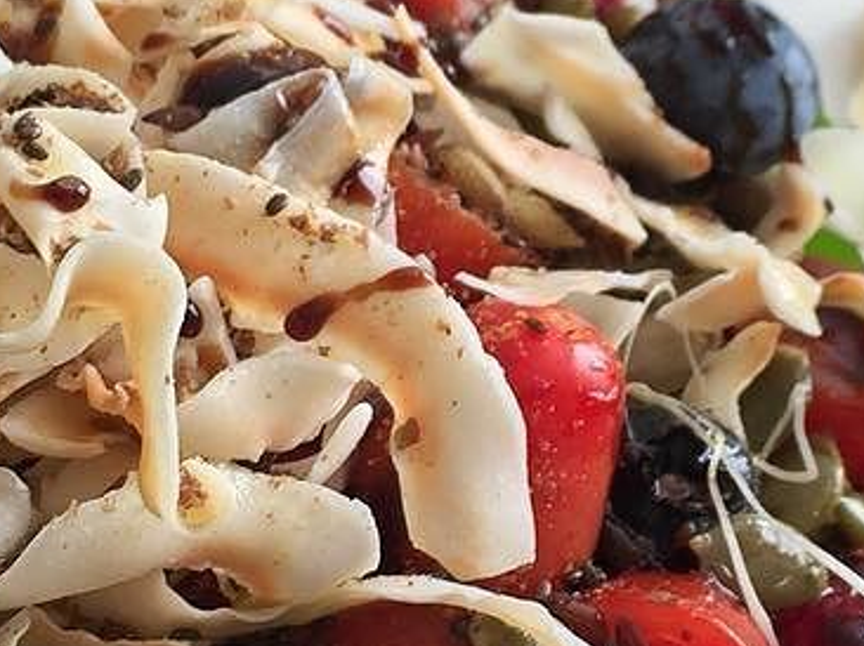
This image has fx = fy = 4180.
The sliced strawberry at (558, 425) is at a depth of 32 cm.
